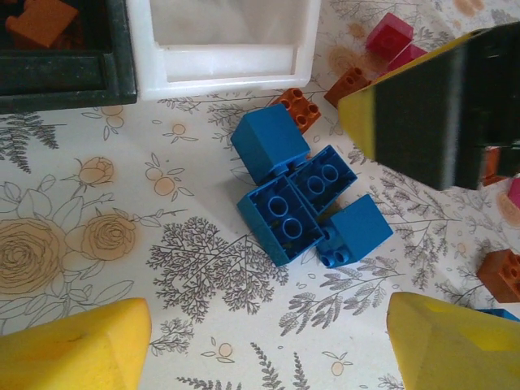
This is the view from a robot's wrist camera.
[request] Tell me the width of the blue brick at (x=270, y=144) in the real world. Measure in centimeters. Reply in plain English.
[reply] My estimate is 4 centimetres.
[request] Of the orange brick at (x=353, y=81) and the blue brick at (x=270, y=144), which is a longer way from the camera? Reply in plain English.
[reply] The orange brick is the farther one.
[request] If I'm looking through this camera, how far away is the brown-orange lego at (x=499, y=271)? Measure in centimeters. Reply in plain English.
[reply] I'd estimate 25 centimetres.
